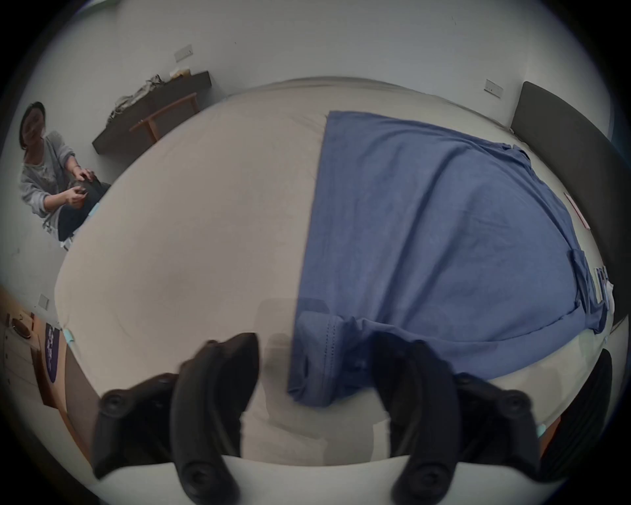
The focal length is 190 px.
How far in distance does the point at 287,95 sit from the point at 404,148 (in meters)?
0.60

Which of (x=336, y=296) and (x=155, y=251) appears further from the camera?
(x=155, y=251)

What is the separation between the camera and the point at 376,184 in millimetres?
202

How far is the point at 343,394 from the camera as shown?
0.357 feet

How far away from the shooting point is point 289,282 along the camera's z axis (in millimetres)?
143

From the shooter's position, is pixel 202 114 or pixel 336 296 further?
pixel 202 114

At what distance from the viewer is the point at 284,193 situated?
0.20m

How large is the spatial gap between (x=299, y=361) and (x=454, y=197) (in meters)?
0.25

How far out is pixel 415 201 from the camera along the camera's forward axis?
0.18 meters

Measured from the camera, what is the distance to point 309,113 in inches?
14.61

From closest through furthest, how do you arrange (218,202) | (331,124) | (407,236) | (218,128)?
(407,236) < (218,202) < (331,124) < (218,128)

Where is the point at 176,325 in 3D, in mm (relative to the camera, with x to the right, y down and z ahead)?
(-120, 62, 124)

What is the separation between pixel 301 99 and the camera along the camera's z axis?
48.1cm

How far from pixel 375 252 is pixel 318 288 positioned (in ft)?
0.19

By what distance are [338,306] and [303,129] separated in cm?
33.2

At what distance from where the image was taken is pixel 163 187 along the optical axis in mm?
244

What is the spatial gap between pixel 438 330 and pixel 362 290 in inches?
3.48

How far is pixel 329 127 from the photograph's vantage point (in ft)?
1.00

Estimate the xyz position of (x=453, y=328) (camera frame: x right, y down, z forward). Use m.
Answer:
(0.131, 0.071, 0.137)

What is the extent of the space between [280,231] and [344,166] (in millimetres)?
126

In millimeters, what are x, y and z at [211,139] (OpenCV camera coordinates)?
(-242, -264, 336)

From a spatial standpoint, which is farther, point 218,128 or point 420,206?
point 218,128

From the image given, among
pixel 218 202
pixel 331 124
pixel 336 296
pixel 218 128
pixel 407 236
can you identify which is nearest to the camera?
pixel 336 296
